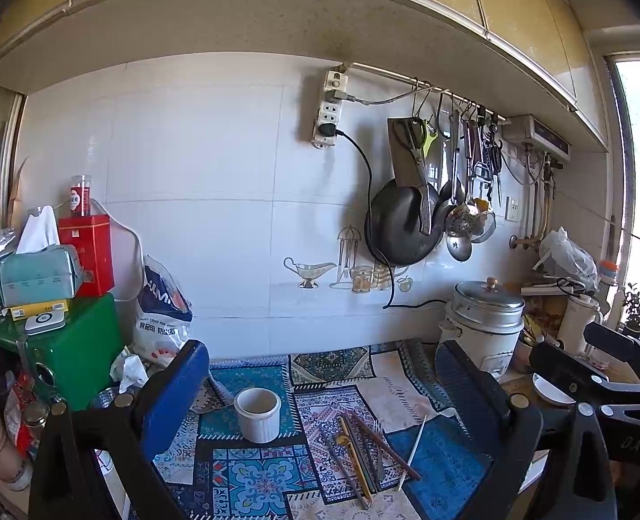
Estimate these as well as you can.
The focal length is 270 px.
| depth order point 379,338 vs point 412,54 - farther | point 379,338 |
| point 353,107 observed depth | 60.0 cm |
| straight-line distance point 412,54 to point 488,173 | 38.5 cm |
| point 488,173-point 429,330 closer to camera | point 488,173 |
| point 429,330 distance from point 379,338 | 18.4 cm |
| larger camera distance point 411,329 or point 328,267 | point 411,329 |
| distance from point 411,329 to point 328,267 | 34.5 cm |
